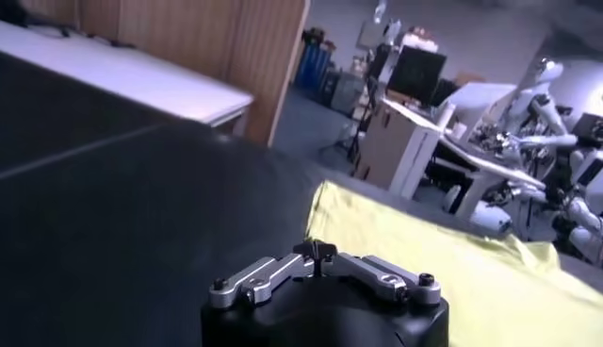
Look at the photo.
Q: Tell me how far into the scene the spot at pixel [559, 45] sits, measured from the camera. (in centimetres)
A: The camera is 558.9 centimetres from the spot at pixel [559, 45].
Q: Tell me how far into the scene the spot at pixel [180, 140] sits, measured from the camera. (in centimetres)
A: The camera is 56.9 centimetres from the spot at pixel [180, 140].
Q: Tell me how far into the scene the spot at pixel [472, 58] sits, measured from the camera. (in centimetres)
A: The camera is 614.4 centimetres from the spot at pixel [472, 58].
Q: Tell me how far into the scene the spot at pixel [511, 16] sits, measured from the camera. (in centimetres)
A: The camera is 575.4 centimetres from the spot at pixel [511, 16].
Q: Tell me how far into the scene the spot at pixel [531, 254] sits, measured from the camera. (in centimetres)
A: The camera is 59.2 centimetres from the spot at pixel [531, 254].
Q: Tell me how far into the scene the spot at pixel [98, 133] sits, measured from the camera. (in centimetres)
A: The camera is 49.6 centimetres from the spot at pixel [98, 133].
